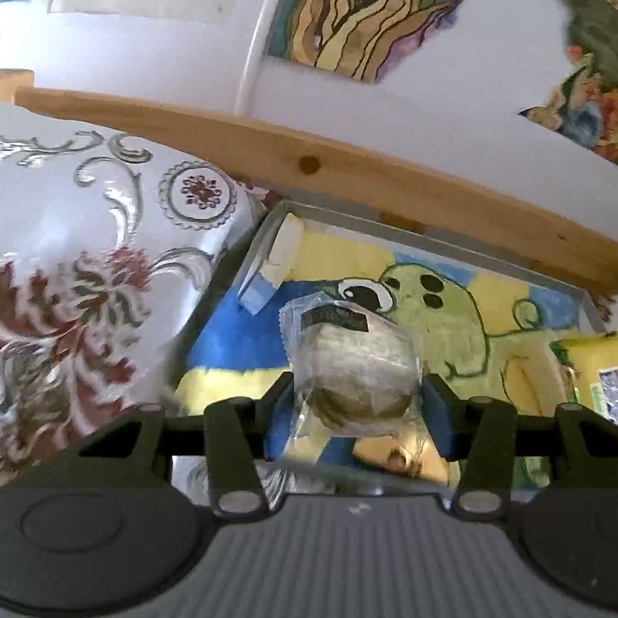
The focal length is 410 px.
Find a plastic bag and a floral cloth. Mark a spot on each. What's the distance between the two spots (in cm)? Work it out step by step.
Plastic bag: pixel (355, 363), depth ≈ 14.2 cm
Floral cloth: pixel (70, 248), depth ≈ 22.4 cm
Difference in the image plane ≈ 20.0 cm
Depth difference = 22.4 − 14.2 = 8.2 cm
Straight-line distance = √(difference in the image plane² + depth difference²) = √(20.0² + 8.2²) = 21.6 cm
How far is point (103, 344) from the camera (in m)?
0.214
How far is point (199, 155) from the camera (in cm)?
36.3
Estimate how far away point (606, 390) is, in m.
0.154
